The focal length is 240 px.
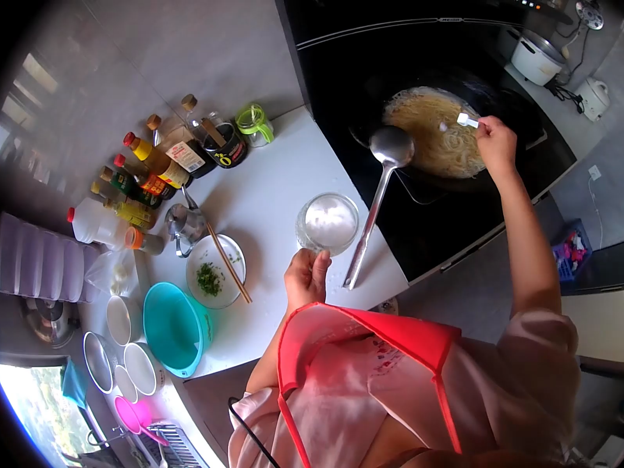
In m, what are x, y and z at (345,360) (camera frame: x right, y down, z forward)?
(0.043, 0.175, 0.298)

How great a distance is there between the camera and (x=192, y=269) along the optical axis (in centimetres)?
57.6

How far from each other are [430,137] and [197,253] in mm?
648

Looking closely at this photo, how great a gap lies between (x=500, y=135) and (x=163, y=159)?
774 mm

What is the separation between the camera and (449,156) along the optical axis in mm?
446

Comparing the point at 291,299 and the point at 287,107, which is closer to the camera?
the point at 291,299

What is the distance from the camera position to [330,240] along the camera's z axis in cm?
39.9

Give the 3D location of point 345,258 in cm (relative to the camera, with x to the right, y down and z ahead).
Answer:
(7.6, 5.6, 53.4)

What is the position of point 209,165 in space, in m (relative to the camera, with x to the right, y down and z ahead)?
(-0.307, -0.202, 0.648)

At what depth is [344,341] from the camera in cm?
40.6

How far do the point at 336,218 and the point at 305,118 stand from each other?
0.421 metres

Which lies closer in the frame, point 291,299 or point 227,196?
point 291,299

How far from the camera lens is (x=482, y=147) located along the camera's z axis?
0.957 feet

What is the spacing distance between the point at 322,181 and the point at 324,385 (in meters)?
0.468

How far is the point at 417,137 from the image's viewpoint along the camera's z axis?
0.475m

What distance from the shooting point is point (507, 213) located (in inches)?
10.95

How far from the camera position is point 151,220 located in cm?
67.1

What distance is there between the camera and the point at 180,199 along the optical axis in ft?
2.169

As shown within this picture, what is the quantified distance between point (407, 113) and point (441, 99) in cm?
11.8

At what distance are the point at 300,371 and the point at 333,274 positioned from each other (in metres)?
0.233
